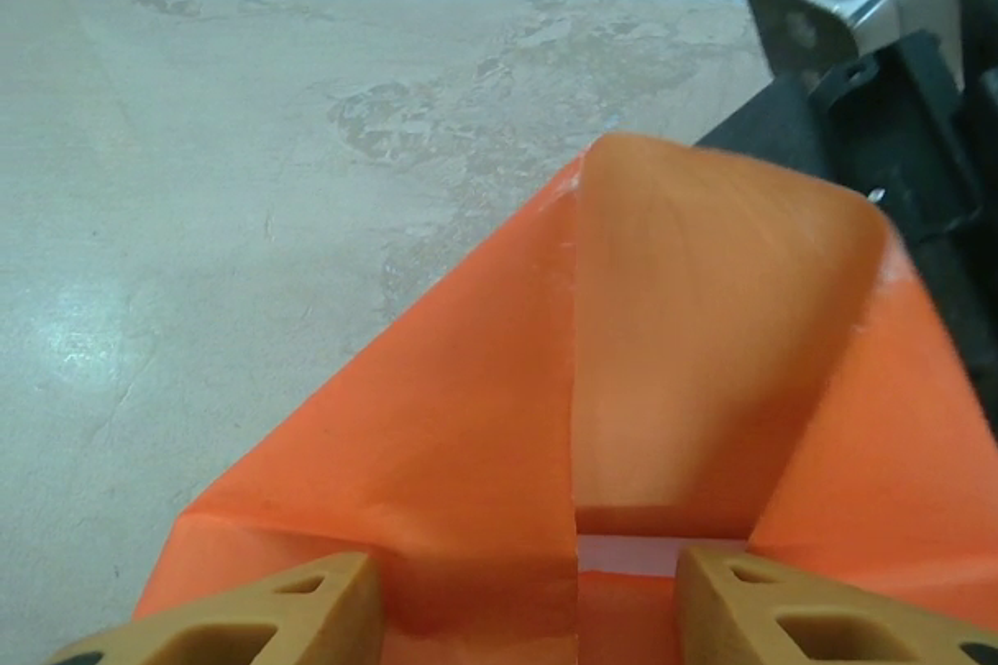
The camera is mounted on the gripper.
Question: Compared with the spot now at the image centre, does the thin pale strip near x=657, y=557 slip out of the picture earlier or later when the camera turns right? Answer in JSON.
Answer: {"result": "later"}

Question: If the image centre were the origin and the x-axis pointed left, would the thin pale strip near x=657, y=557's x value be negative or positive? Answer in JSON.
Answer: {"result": "negative"}

